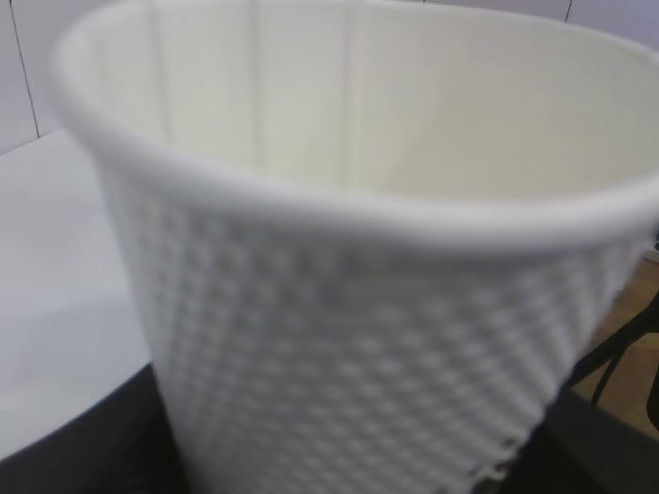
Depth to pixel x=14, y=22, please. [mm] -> Maybe 484 mm.
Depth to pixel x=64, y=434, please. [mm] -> Maybe 67 mm.
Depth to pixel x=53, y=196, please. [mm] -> Maybe 497 mm.
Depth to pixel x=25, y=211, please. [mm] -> Maybe 466 mm.
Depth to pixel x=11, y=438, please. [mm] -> Maybe 269 mm.
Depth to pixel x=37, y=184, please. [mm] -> Maybe 512 mm.
